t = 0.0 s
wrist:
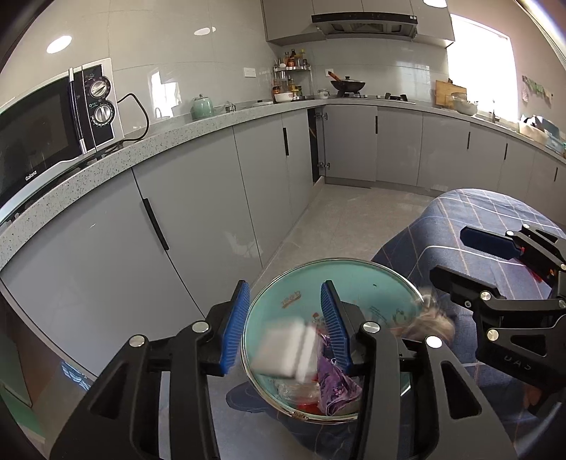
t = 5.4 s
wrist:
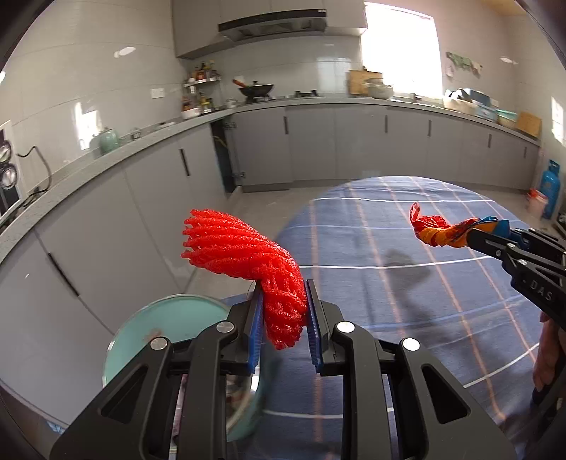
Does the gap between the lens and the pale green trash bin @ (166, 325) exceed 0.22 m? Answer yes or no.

yes

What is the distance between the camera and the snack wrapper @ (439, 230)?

Roughly 0.186 m from the viewpoint.

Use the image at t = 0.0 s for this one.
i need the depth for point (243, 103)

Maybe 1.499 m.

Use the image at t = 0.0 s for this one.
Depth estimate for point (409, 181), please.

Around 1.628 m.

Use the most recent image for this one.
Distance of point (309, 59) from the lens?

Around 1.629 m.

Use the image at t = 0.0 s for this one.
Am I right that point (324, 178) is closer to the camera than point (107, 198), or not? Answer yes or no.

no

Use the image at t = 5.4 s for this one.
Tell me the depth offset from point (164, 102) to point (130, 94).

-0.388 m.

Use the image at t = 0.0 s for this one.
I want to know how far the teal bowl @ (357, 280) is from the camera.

That's 0.302 m.

